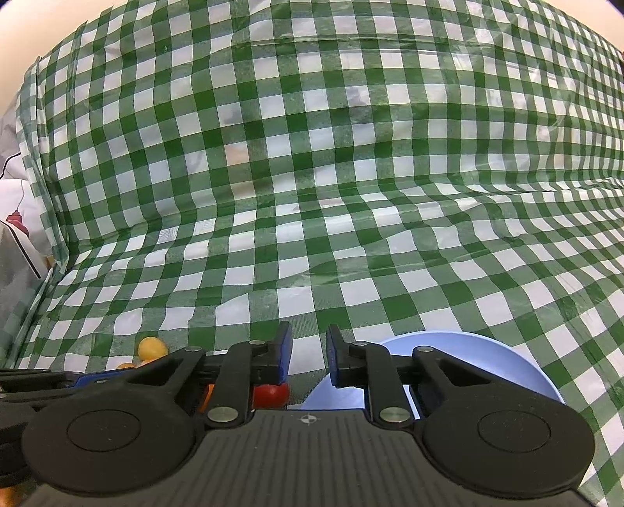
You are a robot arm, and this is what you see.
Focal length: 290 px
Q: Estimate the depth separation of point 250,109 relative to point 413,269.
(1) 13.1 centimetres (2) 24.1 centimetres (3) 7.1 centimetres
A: 3
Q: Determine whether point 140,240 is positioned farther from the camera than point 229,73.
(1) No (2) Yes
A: 2
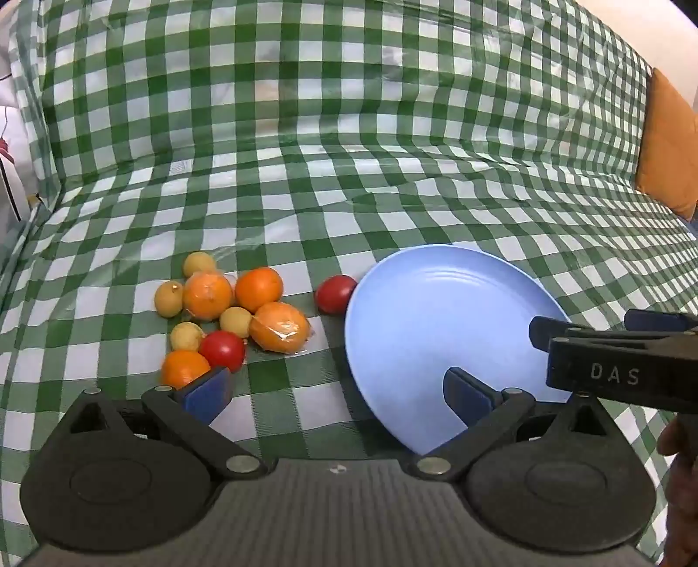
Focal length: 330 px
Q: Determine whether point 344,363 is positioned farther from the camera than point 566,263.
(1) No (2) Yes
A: 1
